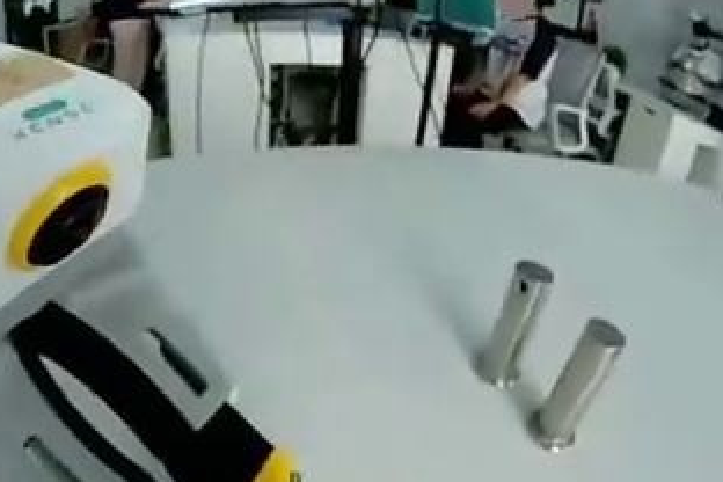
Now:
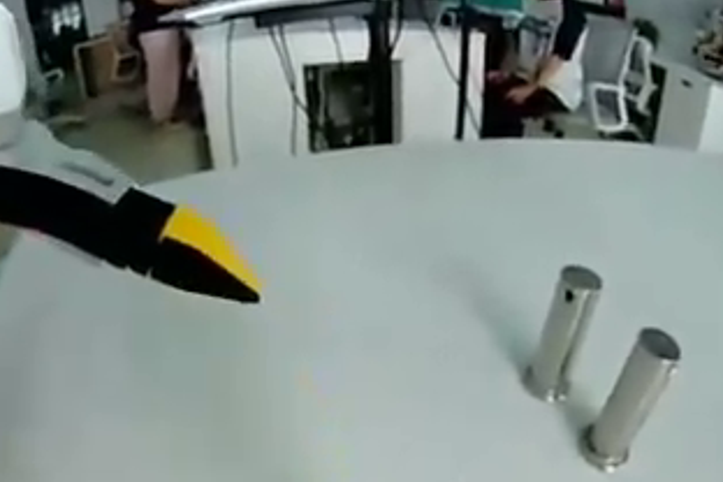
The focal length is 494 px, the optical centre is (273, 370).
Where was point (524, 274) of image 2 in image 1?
[480, 271]
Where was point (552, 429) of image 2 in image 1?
[501, 412]
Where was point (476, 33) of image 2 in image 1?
[445, 47]
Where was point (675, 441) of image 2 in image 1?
[618, 431]
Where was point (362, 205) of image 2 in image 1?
[326, 199]
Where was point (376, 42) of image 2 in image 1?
[349, 48]
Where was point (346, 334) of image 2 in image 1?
[307, 317]
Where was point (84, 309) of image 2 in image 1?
hidden
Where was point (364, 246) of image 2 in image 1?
[327, 238]
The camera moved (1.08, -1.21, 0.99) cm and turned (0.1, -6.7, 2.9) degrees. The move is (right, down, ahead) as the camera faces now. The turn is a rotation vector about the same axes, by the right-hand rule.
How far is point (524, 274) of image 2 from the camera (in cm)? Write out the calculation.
Match in image 1: (480, 271)
Lens distortion: too large to triangulate
Depth ≈ 28.6 cm
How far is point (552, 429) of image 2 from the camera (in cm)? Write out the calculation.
Match in image 1: (501, 412)
Lens distortion: too large to triangulate
Depth ≈ 19.8 cm
